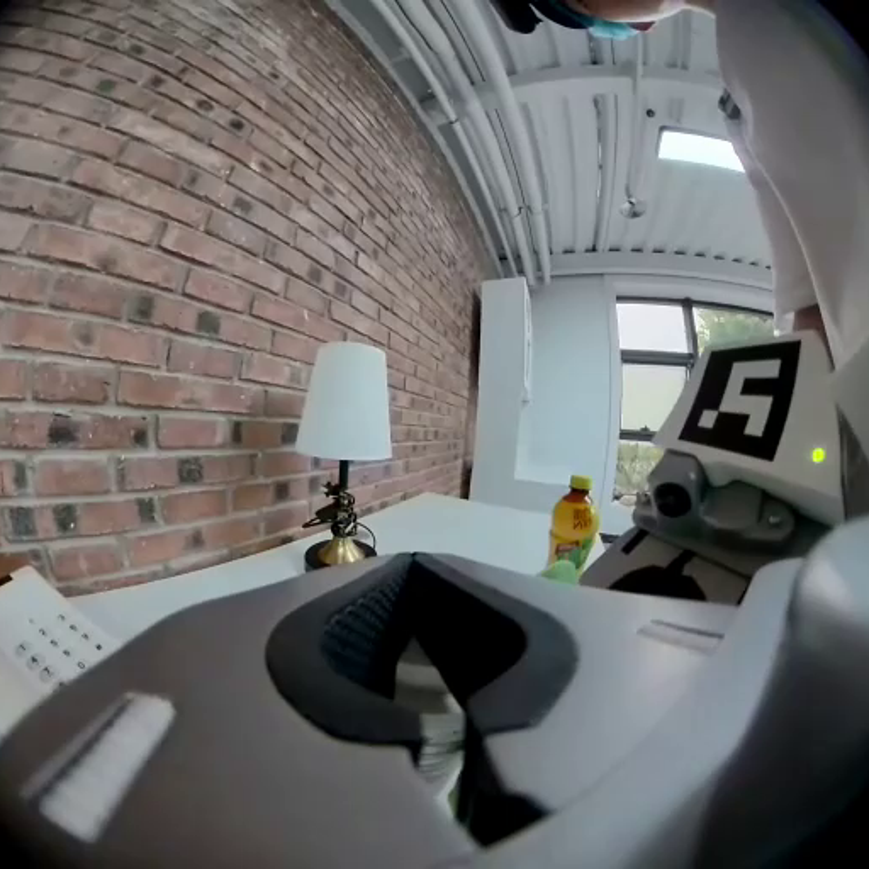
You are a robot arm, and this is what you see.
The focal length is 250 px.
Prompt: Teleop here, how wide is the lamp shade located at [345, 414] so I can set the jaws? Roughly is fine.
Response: 12 cm

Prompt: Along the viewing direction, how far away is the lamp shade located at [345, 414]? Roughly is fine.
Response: 36 cm

